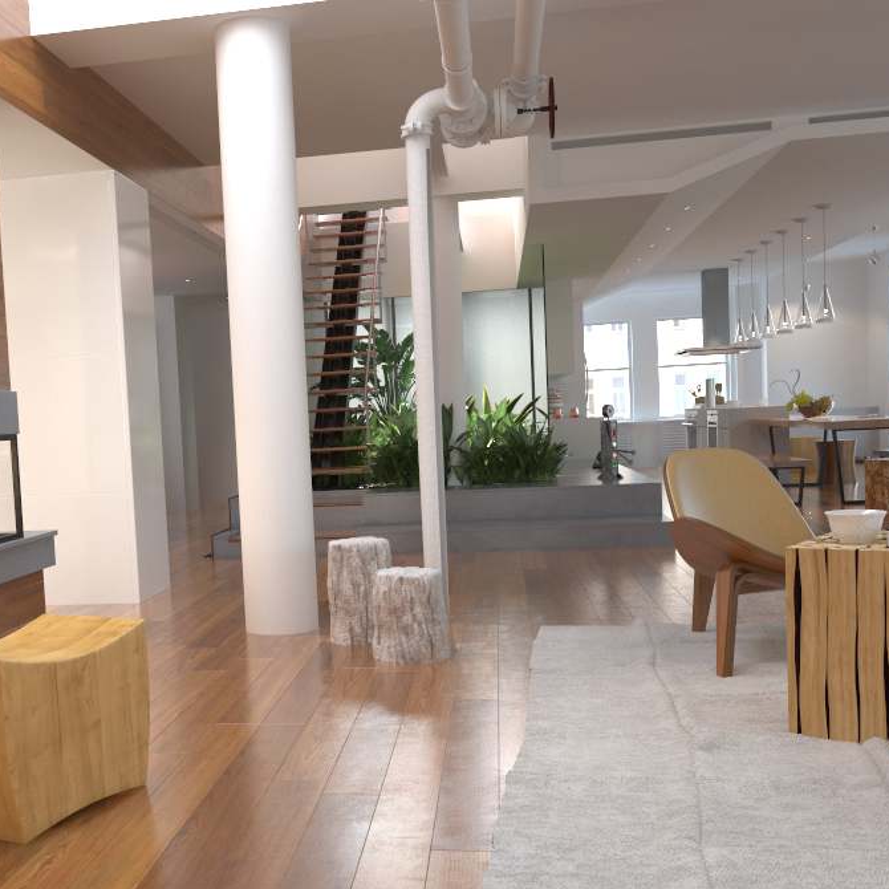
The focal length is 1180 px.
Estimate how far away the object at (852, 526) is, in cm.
318.7
